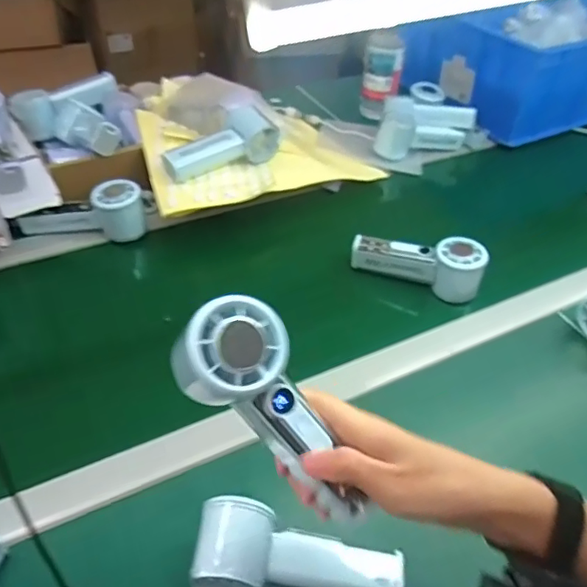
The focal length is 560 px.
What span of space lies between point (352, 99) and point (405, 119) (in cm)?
19.4

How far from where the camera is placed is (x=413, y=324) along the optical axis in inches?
30.71

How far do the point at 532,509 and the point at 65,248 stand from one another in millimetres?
604

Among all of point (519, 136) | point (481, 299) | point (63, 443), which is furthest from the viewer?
point (481, 299)

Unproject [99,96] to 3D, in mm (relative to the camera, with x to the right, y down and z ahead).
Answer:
(-293, -297, 839)

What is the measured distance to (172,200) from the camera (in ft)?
2.22

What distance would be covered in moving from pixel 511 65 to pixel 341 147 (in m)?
0.30

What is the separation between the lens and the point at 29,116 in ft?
2.63

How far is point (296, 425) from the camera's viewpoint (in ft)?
1.05

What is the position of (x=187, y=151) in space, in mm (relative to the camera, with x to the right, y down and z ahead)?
(-136, -182, 712)

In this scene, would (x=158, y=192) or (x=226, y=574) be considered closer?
(x=226, y=574)

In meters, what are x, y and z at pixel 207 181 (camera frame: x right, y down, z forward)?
(-0.111, -0.146, 0.720)

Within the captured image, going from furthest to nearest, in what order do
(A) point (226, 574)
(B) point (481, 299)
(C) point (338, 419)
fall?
1. (B) point (481, 299)
2. (A) point (226, 574)
3. (C) point (338, 419)

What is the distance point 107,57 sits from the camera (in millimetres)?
2558

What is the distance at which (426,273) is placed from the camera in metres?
0.67

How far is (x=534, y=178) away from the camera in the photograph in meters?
1.12

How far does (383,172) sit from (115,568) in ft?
2.14

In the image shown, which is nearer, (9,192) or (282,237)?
(9,192)

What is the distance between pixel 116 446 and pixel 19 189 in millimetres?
407

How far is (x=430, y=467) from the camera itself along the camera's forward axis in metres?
0.31

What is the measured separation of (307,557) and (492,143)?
80.3 cm

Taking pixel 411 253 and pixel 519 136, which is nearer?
pixel 411 253

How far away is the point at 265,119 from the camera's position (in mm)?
765
